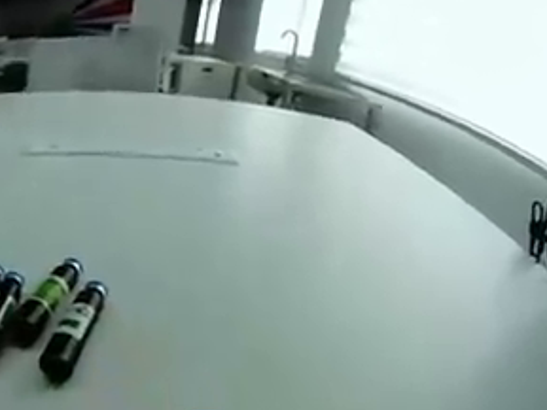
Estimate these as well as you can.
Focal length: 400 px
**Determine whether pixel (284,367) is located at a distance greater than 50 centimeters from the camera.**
nope

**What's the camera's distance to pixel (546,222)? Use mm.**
Along the camera's viewing axis, pixel (546,222) is 555 millimeters out.

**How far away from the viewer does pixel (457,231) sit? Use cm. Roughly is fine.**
The depth of pixel (457,231) is 52 centimeters.

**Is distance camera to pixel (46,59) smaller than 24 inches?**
nope

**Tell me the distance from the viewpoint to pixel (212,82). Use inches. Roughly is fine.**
Looking through the camera, pixel (212,82) is about 113 inches away.

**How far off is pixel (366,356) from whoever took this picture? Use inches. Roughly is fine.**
The depth of pixel (366,356) is 9 inches.

